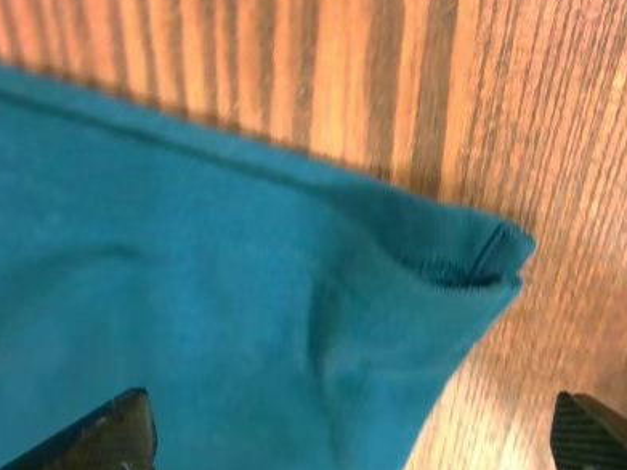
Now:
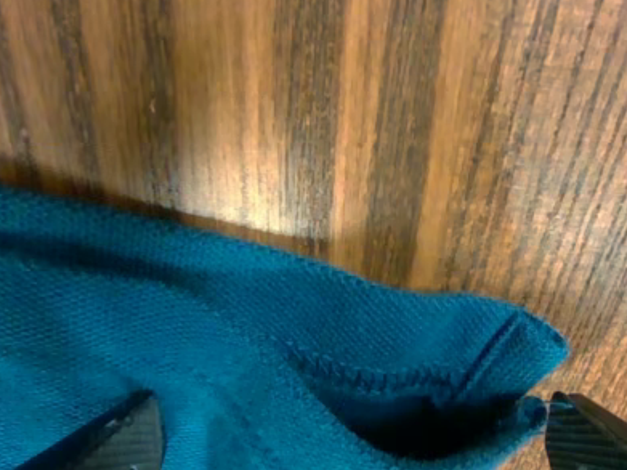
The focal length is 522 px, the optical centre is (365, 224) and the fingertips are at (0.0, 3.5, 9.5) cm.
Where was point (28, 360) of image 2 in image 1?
[220, 237]
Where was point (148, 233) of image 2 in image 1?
[295, 162]
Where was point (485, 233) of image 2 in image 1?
[481, 169]
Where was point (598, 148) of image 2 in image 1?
[545, 116]
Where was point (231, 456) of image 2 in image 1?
[329, 302]
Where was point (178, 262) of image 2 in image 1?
[311, 180]
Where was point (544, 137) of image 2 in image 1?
[512, 109]
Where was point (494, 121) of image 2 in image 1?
[483, 100]
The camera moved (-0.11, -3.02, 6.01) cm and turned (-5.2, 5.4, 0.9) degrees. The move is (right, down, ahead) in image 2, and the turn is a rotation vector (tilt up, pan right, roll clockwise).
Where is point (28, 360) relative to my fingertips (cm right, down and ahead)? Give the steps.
Same point in image 1: (220, 237)
Lens distortion: small
Without the rotation = (220, 237) rotated by (5.2, -5.4, -0.9) degrees = (165, 192)
Shift in y = 192 - 360 = -168 px
Pixels from centre = 192 - 224 = -32 px
Depth = (focal length * move down - pixels from centre * move ahead) / shift = (522 * (-3.02) - (-32) * 6.01) / (-168) = (-1576.44 - (-192.32)) / (-168) = -1384.12 / (-168) = 8.2 cm
Right of the camera = (x - centre x) * depth / focal length = (28 - 365) * 8.2 / 522 = -5.3 cm
Down from the camera = (y - centre y) * depth / focal length = (360 - 224) * 8.2 / 522 = 2.1 cm
Offset = (right, down, depth) - fingertips = (-5.3, 2.1, 8.2) - (0.0, 3.5, 9.5) = (-5.3, -1.4, -1.3) cm
Between the fingers? no
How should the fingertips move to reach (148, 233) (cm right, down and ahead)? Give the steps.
Same point in image 1: (295, 162)
Lens distortion: small
Without the rotation = (295, 162) rotated by (5.2, -5.4, -0.9) degrees = (241, 113)
Shift in y = 113 - 233 = -120 px
Pixels from centre = 113 - 224 = -111 px
Depth = (focal length * move down - pixels from centre * move ahead) / shift = (522 * (-3.02) - (-111) * 6.01) / (-120) = (-1576.44 - (-667.11)) / (-120) = -909.33 / (-120) = 7.6 cm
Right of the camera = (x - centre x) * depth / focal length = (148 - 365) * 7.6 / 522 = -3.2 cm
Down from the camera = (y - centre y) * depth / focal length = (233 - 224) * 7.6 / 522 = 0.1 cm
Offset = (right, down, depth) - fingertips = (-3.2, 0.1, 7.6) - (0.0, 3.5, 9.5) = (-3.2, -3.4, -1.9) cm
Between the fingers? no
